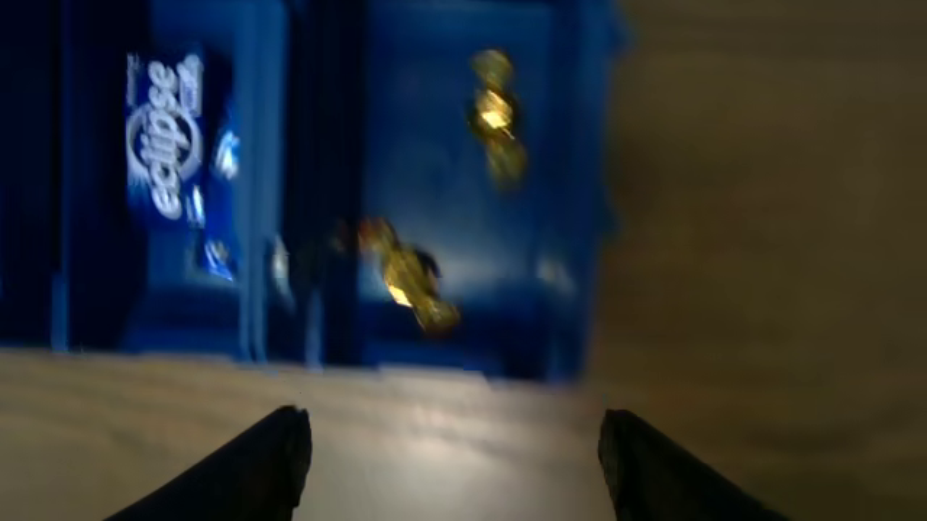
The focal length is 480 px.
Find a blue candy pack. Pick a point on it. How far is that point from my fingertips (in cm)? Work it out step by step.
Where the fingertips would meet: at (462, 410), depth ≈ 9.9 cm
Blue candy pack: at (165, 117), depth ≈ 19.0 cm
Forward = object depth − fingertip depth = 19.0 − 9.9 = 9.1 cm
Right of the fingertips ≈ -11.9 cm
Down from the fingertips ≈ -9.0 cm
Straight-line distance = √(forward² + right² + down²) = √(9.1² + (-11.9)² + (-9.0)²) = 17.5 cm
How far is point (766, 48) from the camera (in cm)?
21.0
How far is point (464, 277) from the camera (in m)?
0.216
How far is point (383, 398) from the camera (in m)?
0.223
